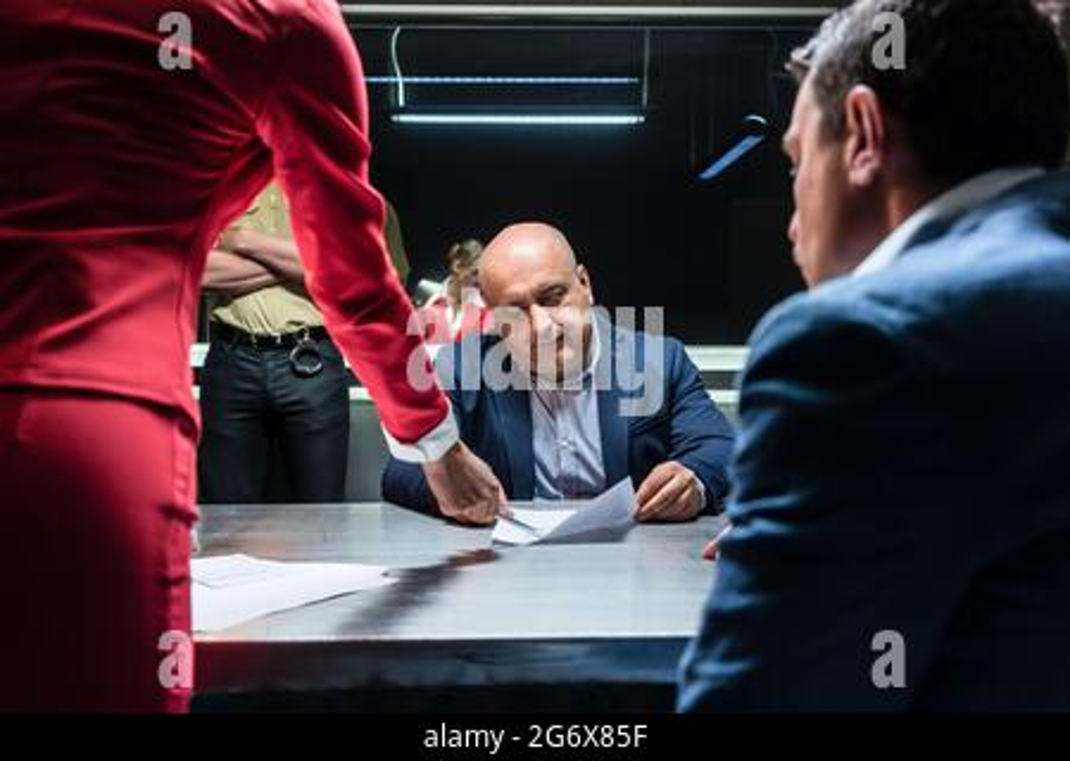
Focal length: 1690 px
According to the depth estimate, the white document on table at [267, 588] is 7.6ft from the camera.
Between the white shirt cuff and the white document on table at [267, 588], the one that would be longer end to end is the white document on table.
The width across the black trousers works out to 1.4ft.
